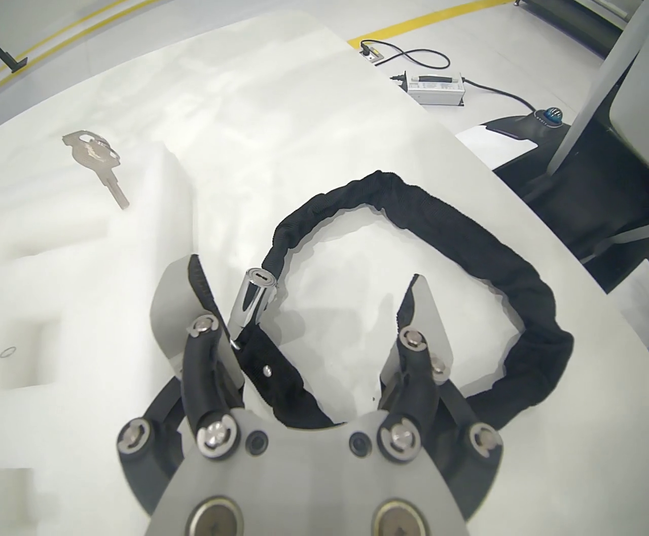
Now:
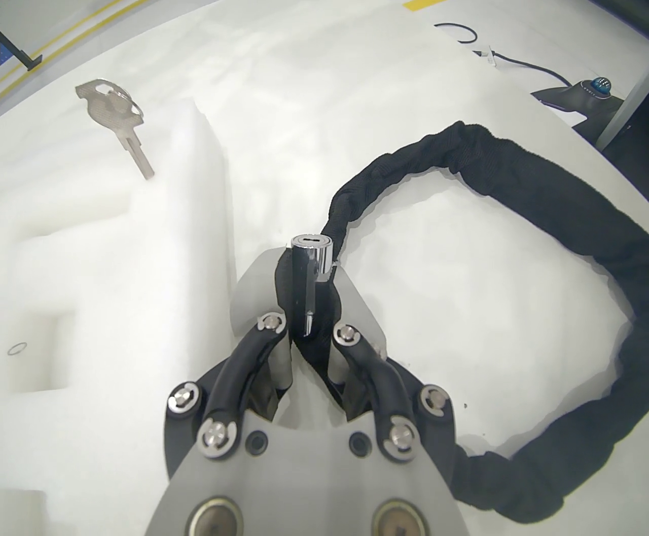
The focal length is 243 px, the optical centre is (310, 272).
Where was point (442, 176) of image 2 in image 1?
[370, 211]
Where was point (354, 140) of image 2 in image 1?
[304, 177]
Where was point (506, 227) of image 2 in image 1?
[418, 255]
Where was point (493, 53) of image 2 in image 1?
[463, 79]
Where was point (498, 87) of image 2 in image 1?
[427, 132]
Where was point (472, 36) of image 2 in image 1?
[445, 62]
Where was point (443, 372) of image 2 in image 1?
[358, 372]
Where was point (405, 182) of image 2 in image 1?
[340, 215]
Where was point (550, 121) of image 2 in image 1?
[470, 163]
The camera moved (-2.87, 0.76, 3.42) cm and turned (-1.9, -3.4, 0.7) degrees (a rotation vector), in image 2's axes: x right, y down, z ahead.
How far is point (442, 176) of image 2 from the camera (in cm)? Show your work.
Match in image 1: (370, 211)
Lens distortion: small
With the camera's turn undone = (370, 211) rotated by (1.9, 3.4, -0.7) degrees = (385, 200)
Disparity in x = 385 - 442 = -57 px
Pixels from centre = 385 - 310 = 75 px
Depth = (focal length * move right - pixels from centre * move ahead) / disparity = (243 * (-2.87) - 75 * 3.42) / (-57) = (-697.41 - 256.5) / (-57) = -953.91 / (-57) = 16.7 cm
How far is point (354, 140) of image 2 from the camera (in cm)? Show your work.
Match in image 1: (304, 177)
Lens distortion: small
With the camera's turn undone = (304, 177) rotated by (1.9, 3.4, -0.7) degrees = (317, 168)
Disparity in x = 317 - 354 = -37 px
Pixels from centre = 317 - 310 = 7 px
Depth = (focal length * move right - pixels from centre * move ahead) / disparity = (243 * (-2.87) - 7 * 3.42) / (-37) = (-697.41 - 23.94) / (-37) = -721.35 / (-37) = 19.5 cm
